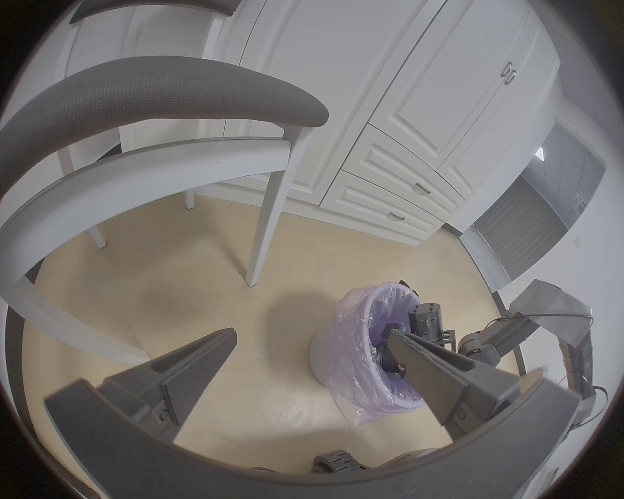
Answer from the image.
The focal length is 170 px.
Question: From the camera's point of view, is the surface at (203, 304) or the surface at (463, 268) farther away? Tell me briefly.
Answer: The surface at (463, 268) is further.

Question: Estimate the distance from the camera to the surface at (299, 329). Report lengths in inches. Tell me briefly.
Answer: The surface at (299, 329) sits about 16.9 inches away.

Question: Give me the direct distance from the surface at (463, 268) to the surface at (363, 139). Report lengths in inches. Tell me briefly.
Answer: They're about 68.7 inches apart.

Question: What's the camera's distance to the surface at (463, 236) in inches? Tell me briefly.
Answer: Around 79.8 inches.

